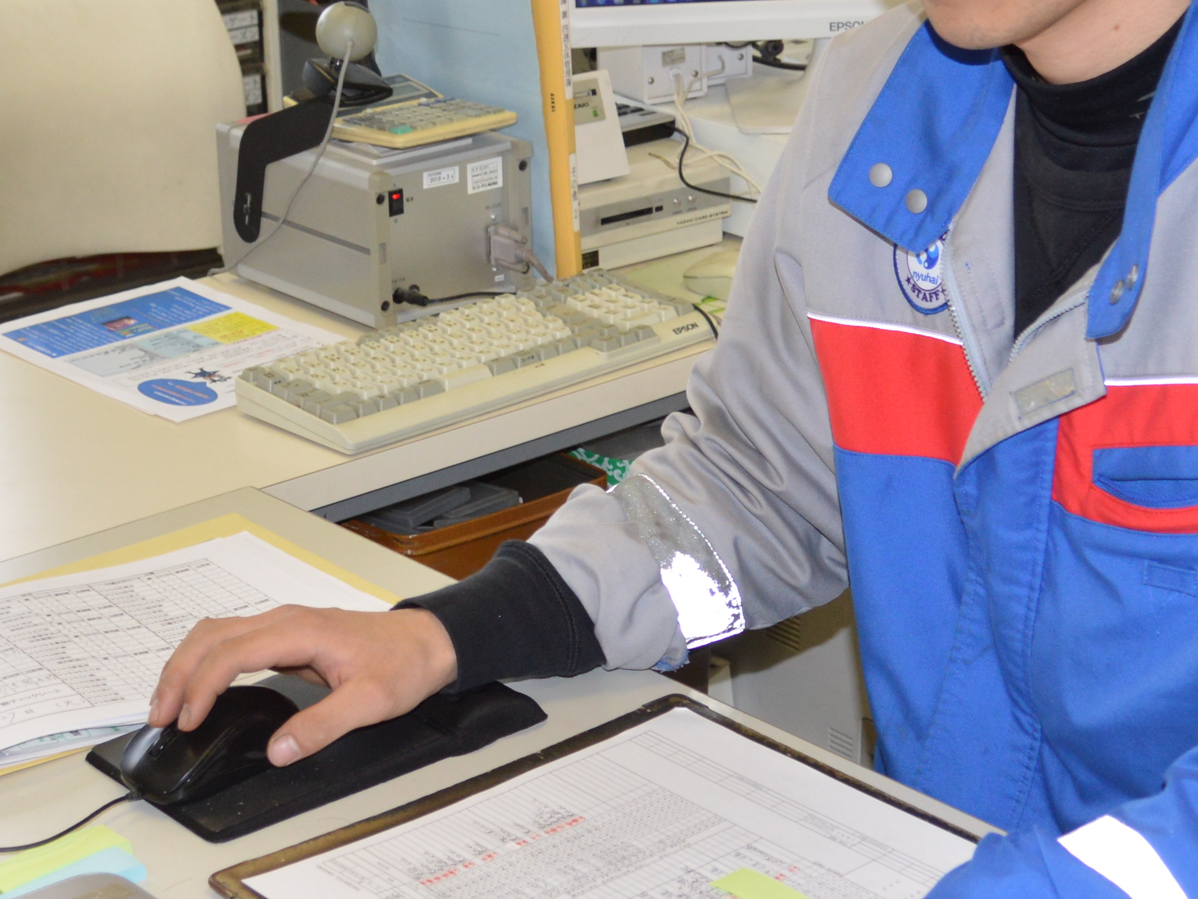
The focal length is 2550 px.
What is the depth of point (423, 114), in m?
2.20
